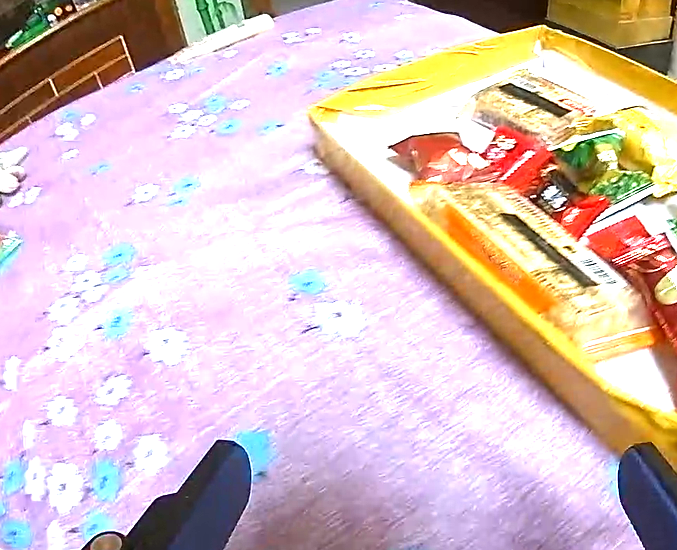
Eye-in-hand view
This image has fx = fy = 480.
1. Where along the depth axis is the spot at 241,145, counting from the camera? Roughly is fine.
Close to 386 millimetres.
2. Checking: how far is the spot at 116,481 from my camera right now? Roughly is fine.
That's 203 millimetres.
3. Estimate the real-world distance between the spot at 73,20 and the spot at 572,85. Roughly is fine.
They're about 1099 millimetres apart.
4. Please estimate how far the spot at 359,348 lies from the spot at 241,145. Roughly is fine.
Looks like 232 millimetres.
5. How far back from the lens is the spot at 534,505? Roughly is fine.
157 millimetres from the camera.
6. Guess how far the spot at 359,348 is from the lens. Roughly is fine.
It's 228 millimetres away.
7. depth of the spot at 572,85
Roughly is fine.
It's roughly 349 millimetres from the lens.
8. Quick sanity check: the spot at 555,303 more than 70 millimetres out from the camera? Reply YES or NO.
YES
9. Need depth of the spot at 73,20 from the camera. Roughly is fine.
Close to 894 millimetres.
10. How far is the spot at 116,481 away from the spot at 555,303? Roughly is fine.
About 219 millimetres, straight-line.
